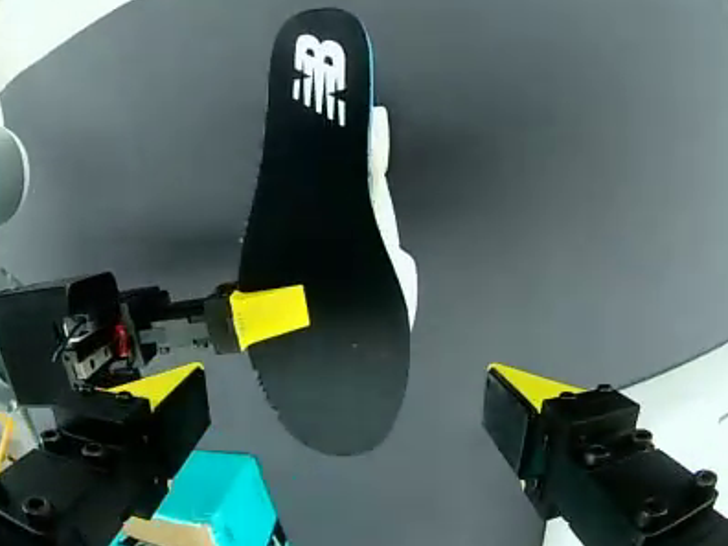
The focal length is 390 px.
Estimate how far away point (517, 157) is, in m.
0.397
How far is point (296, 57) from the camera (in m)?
0.210
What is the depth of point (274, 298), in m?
0.185
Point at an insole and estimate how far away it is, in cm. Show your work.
Location: (333, 375)
Edge pixels: (243, 244), (376, 226)
Apparent size = sqrt((376 - 243)**2 + (244 - 226)**2) = 134 px
Actual size ~ 7.0 cm
Depth = focal length * actual size / apparent size = 390 * 7.0 / 134 = 20.4 cm
